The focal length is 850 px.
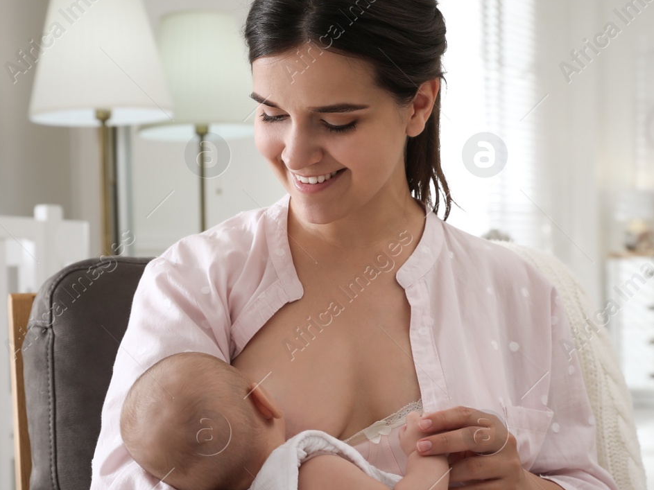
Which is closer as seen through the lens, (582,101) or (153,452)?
(153,452)

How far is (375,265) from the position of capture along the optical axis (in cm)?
112

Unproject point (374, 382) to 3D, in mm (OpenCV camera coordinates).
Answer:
(58, 165, 1017)

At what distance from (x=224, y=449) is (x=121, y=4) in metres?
2.31

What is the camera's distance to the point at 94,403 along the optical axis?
45.1 inches

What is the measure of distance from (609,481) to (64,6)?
99.7 inches

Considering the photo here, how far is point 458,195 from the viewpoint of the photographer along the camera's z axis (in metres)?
3.13

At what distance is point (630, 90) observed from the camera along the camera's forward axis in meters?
2.81

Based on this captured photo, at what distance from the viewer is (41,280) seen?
2589mm

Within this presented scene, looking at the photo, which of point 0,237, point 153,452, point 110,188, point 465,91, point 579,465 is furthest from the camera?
point 110,188

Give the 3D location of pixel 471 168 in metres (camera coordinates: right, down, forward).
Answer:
(0.52, -0.28, 3.09)

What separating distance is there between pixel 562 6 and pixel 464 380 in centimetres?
223

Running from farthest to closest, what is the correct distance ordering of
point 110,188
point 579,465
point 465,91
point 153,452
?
1. point 110,188
2. point 465,91
3. point 579,465
4. point 153,452

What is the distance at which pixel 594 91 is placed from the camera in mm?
2858

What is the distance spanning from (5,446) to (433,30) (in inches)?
77.7

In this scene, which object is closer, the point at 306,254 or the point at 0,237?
the point at 306,254

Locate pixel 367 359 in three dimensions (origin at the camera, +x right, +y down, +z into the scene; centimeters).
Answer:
(5, 14, 103)

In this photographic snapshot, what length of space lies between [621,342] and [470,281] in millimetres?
1906

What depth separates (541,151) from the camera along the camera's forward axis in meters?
2.96

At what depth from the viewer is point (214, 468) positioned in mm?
889

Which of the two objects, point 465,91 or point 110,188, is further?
point 110,188

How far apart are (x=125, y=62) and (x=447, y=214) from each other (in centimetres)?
187

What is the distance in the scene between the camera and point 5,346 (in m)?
2.65
